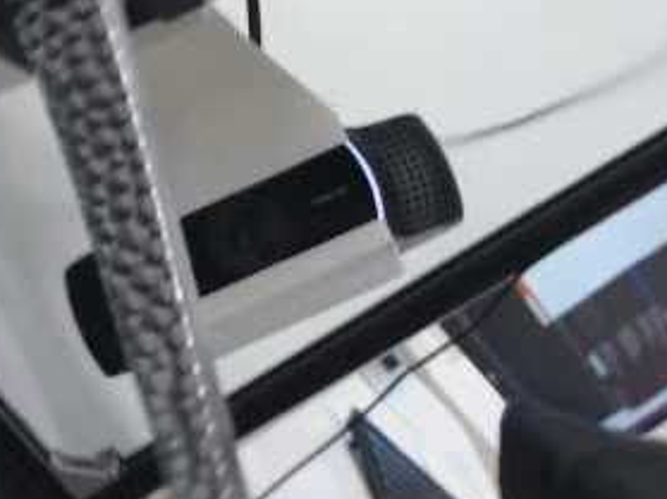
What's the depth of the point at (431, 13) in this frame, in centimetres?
Roughly 82.5 centimetres from the viewpoint.

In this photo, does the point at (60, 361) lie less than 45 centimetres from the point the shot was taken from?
Nope

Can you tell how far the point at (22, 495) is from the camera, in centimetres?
78.7 centimetres.

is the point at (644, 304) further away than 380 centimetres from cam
Nope

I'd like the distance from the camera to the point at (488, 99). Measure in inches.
The point at (488, 99) sits about 33.2 inches away.

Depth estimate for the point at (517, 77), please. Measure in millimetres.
That's 841 millimetres.

